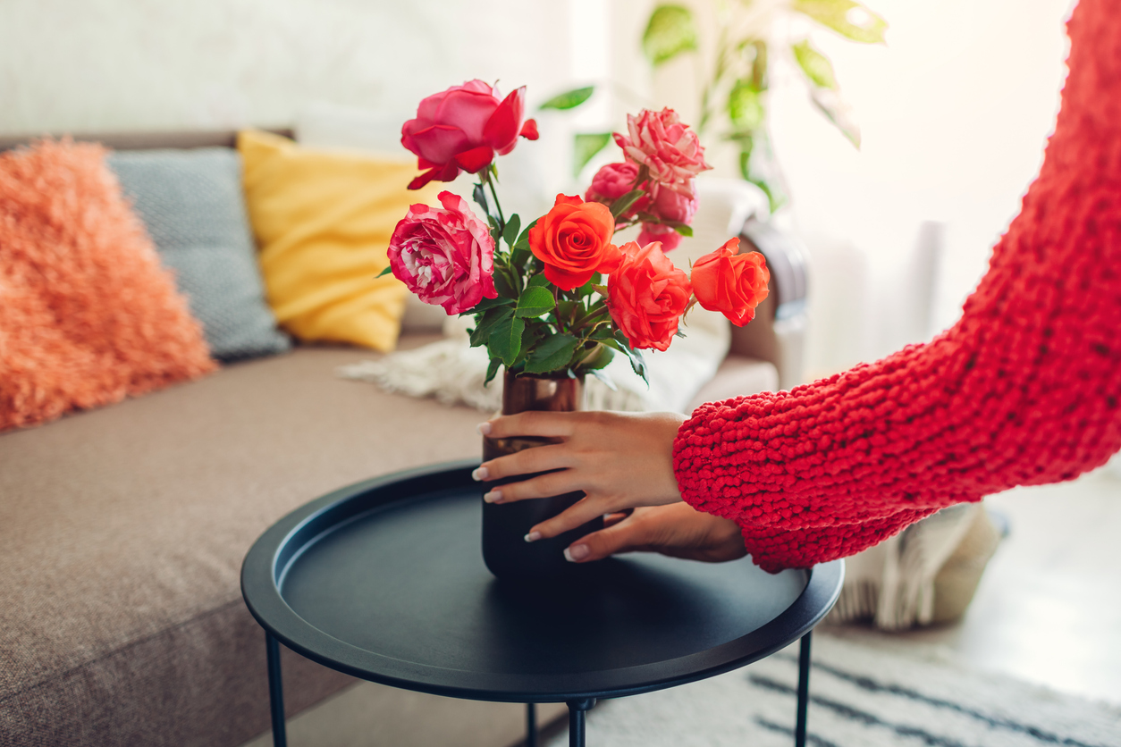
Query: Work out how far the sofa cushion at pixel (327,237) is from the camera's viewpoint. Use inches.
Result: 75.1 in.
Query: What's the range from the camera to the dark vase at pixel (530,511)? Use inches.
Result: 39.5 in.
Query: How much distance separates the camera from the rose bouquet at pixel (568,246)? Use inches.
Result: 34.8 in.
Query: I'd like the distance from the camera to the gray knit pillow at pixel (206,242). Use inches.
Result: 70.6 in.
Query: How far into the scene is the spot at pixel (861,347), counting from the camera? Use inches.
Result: 93.5 in.
